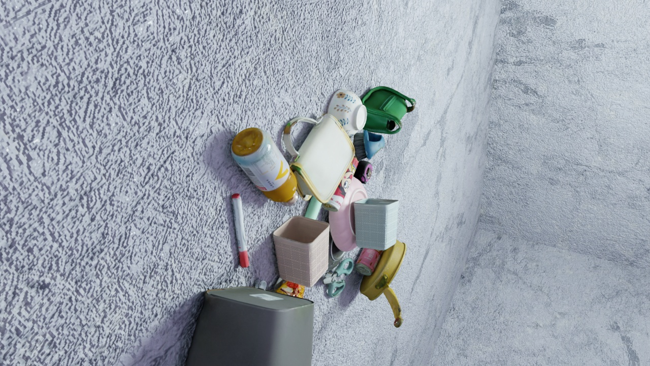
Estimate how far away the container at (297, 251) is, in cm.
94.6
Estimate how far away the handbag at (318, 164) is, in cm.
94.3
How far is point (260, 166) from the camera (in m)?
0.767
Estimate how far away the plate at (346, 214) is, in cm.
116.1
